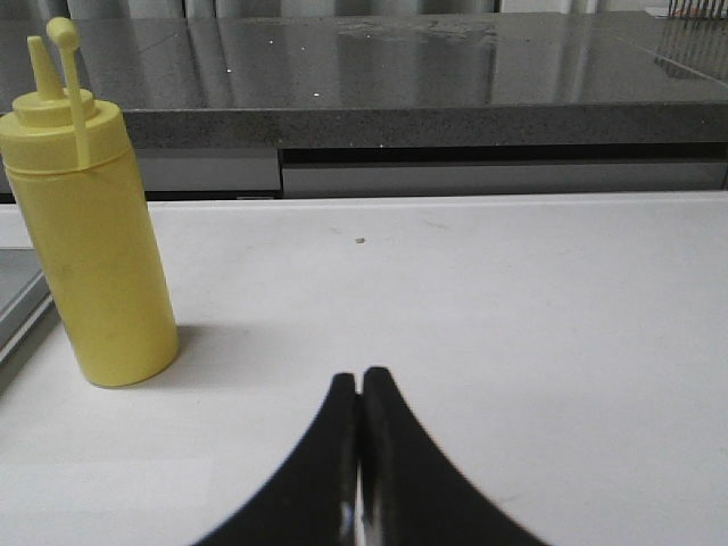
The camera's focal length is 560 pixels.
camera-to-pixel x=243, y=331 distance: 39.7 centimeters
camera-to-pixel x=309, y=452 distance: 8.2 centimeters
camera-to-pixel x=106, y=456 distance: 30.6 centimeters
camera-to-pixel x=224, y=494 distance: 28.5 centimeters
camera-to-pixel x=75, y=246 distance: 29.6 centimeters
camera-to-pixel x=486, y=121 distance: 53.1 centimeters
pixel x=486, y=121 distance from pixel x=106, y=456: 41.6 centimeters
